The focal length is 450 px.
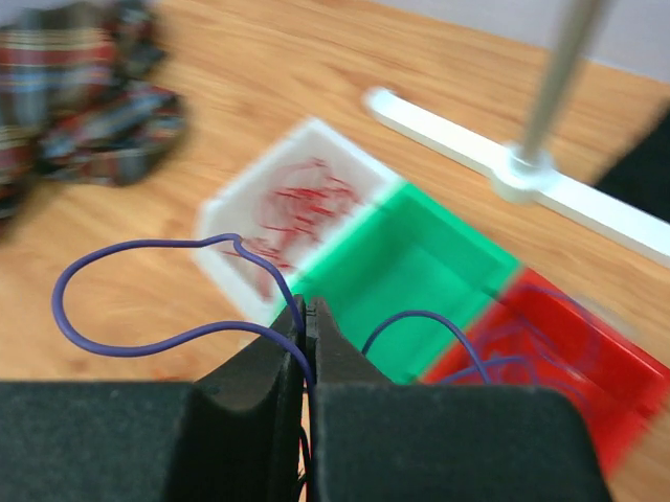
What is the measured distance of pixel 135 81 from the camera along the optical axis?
55.7 cm

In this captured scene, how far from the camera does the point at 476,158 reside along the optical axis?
46.1 centimetres

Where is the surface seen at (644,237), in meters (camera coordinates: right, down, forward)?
(0.271, -0.011, 0.396)

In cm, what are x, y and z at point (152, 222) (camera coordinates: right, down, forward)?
(-21.0, -3.3, 51.2)

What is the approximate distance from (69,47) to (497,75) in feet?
1.640

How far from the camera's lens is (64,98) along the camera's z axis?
1.614 feet

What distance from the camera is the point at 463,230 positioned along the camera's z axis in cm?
36.2

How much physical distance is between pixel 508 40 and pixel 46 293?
618 mm

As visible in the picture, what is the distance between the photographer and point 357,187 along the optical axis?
1.468 ft

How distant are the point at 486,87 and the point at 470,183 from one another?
0.137m

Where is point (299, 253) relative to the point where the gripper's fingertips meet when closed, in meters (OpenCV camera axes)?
(-0.027, -0.016, 0.305)

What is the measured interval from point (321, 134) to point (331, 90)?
0.156m

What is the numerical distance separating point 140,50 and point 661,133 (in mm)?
626

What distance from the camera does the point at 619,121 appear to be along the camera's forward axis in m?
0.475

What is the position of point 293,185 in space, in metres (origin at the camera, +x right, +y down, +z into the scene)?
(-0.043, -0.067, 0.462)

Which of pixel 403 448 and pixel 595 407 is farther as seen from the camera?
pixel 595 407

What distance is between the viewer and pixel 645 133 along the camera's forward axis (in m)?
0.453

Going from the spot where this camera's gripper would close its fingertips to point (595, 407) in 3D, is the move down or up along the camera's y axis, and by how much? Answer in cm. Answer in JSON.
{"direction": "down", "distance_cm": 10.5}

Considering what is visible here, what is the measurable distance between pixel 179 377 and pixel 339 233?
0.208 meters

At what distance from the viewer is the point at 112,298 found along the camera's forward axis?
474mm

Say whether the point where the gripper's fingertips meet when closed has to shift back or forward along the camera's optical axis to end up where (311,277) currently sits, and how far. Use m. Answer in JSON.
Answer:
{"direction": "forward", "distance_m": 0.213}

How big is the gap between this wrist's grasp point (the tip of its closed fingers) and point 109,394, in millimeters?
116

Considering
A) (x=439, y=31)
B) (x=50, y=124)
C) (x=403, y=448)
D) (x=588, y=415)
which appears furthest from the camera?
(x=439, y=31)

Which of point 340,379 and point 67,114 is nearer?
point 340,379

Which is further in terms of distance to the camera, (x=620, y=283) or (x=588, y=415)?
(x=620, y=283)

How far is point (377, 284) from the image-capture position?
43.3 centimetres

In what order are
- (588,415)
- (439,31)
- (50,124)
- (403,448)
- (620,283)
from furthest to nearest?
(439,31) > (50,124) > (620,283) > (588,415) > (403,448)
